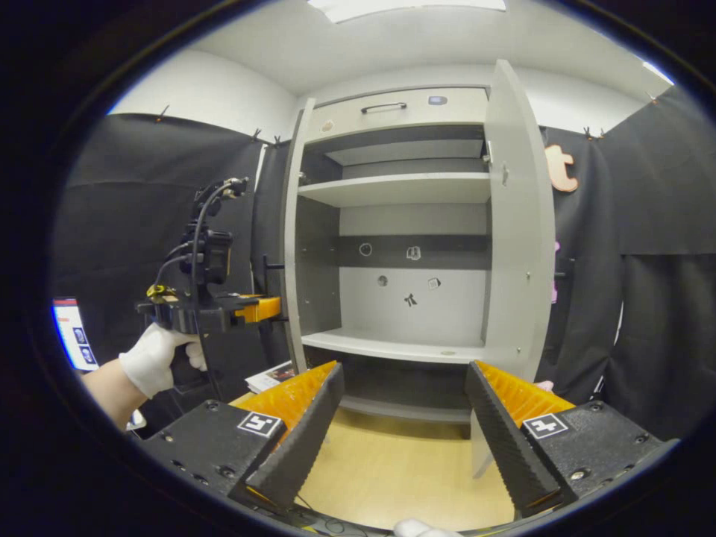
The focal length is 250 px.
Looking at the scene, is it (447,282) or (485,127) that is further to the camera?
(447,282)

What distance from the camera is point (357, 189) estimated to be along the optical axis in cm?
56.2

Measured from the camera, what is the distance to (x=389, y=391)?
67.6 centimetres

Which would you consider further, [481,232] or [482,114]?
[481,232]

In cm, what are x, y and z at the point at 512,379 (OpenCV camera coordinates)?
(8.2, 7.0, 9.8)

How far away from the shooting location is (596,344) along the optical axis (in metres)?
0.618

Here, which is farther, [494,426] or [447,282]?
[447,282]

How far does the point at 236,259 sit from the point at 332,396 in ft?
3.554

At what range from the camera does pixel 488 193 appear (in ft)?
1.693

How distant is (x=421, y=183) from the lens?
0.484 m

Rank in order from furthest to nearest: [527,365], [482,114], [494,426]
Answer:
[482,114] → [527,365] → [494,426]

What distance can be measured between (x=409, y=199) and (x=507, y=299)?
1.580 ft

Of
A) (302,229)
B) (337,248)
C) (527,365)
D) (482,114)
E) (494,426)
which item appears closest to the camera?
(494,426)

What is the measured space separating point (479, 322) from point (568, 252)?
1.796 feet

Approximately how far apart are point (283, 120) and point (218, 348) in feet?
4.792

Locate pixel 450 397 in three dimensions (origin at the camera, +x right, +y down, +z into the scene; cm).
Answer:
(26.1, 44.8, 59.0)

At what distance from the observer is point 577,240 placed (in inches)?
26.86

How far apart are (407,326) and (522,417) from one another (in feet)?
2.569

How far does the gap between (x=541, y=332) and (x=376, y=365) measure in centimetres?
79.5

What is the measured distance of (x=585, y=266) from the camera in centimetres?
66.4

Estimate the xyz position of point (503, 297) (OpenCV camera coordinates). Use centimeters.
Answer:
(22.2, 5.0, 31.5)

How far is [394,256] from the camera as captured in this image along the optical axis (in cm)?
81.4

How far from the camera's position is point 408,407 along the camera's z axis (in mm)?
575
